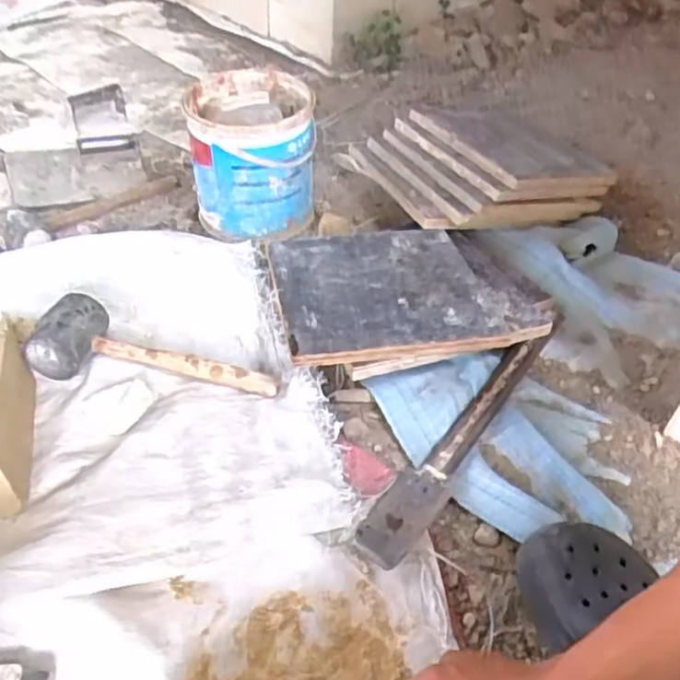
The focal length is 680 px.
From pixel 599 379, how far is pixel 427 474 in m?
0.263

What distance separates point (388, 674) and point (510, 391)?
34.5 centimetres

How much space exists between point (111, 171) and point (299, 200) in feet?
1.051

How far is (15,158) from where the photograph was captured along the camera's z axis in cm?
102.8

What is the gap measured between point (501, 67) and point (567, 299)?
736mm

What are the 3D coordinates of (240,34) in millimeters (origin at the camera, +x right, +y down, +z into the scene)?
(-215, -662, 1470)

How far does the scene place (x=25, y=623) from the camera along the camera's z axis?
581mm

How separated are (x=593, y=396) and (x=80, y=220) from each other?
0.727 meters

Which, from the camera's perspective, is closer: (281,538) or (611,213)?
(281,538)

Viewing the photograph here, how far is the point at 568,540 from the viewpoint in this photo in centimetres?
60.5

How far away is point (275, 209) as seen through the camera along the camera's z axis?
0.930 metres

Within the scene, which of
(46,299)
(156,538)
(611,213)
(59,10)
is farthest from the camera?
(59,10)

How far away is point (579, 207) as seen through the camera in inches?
40.68

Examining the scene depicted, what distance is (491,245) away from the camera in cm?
94.8

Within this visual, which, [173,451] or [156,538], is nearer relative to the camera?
[156,538]

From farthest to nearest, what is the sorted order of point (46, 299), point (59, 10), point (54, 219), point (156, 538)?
1. point (59, 10)
2. point (54, 219)
3. point (46, 299)
4. point (156, 538)

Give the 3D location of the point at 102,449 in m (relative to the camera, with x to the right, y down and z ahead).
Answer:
(-0.255, 0.117, 0.729)

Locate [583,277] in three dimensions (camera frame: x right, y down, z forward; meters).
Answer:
(0.334, -0.085, 0.928)

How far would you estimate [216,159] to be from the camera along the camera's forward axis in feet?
2.856

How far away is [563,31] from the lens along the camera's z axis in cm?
168.7

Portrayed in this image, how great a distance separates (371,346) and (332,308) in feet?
0.232

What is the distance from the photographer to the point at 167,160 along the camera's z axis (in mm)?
1092

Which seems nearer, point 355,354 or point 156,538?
point 156,538
